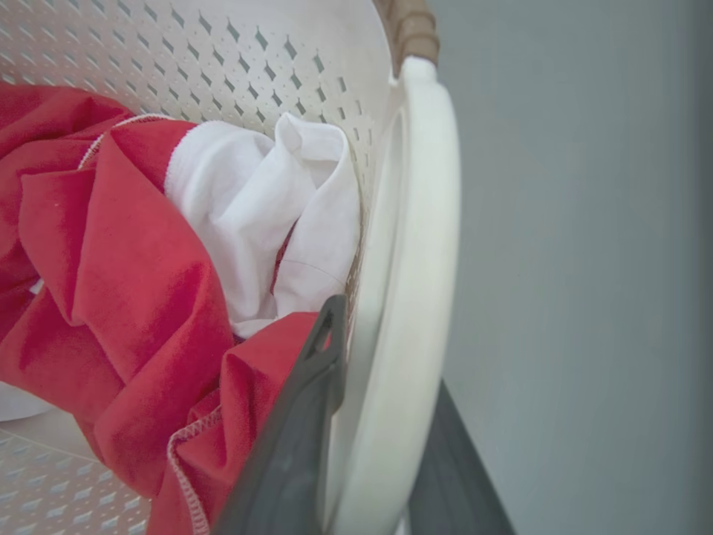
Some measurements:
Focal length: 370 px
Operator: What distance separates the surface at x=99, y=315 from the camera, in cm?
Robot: 14.2 cm.
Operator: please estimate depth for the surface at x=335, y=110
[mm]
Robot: Roughly 162 mm from the viewpoint.
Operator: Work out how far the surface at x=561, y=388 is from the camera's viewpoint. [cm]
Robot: About 18.7 cm from the camera.
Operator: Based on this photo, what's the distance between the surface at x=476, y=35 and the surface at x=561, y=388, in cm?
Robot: approx 22.9 cm
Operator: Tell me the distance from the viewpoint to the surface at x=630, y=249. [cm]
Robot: The depth is 20.1 cm.
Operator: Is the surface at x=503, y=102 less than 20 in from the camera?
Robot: Yep.
